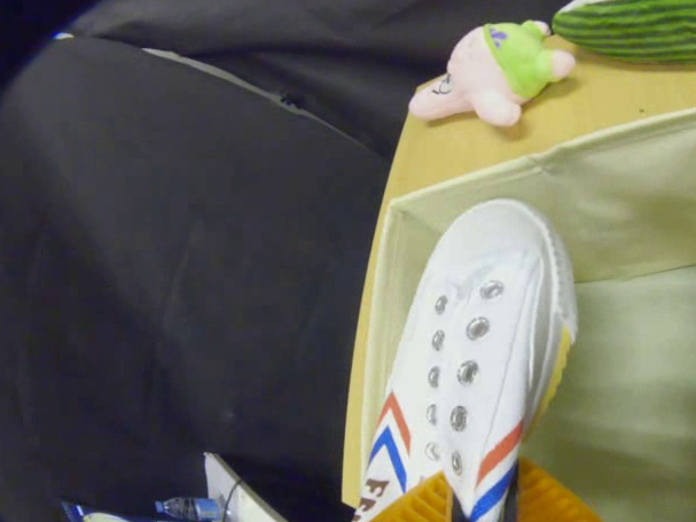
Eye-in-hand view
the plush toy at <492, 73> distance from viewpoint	37.9 centimetres.
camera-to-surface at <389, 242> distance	22.7 centimetres.
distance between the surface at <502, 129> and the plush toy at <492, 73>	10.0 centimetres.
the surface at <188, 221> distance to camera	75.8 centimetres.
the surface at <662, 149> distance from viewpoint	11.7 centimetres.
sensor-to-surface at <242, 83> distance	77.6 centimetres.
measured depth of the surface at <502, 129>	44.7 centimetres.
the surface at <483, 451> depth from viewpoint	9.5 centimetres.
